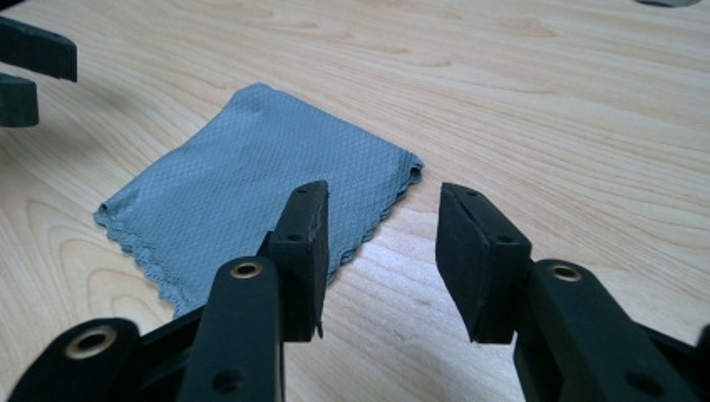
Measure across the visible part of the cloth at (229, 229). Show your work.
True size ≈ 12.3 cm
Edge pixels: (159, 288), (354, 127)
Size in the image = sqrt((354 - 159)^2 + (288 - 127)^2) = 253 px
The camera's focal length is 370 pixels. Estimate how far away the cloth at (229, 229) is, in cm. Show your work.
Distance from the camera = focal length * true size / size in the image = 370 * 12.3 / 253 = 18.0 cm
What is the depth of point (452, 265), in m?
0.089
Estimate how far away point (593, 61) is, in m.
0.224
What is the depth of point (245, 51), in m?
0.278
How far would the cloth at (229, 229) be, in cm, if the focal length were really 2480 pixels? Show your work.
Distance from the camera = focal length * true size / size in the image = 2480 * 12.3 / 253 = 120.6 cm
